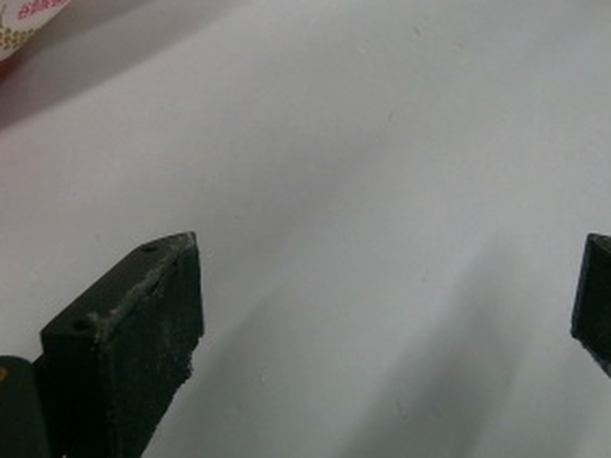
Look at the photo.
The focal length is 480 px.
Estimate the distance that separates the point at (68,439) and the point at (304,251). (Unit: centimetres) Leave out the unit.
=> 7.6
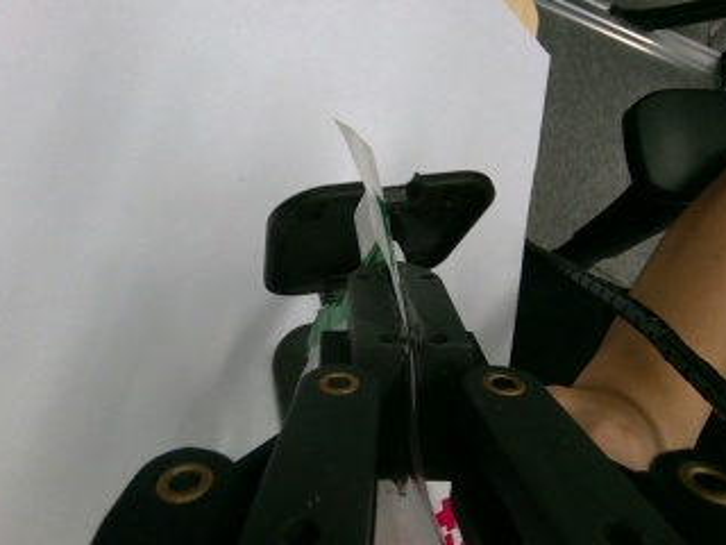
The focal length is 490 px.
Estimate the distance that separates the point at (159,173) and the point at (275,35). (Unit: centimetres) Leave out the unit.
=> 11.8
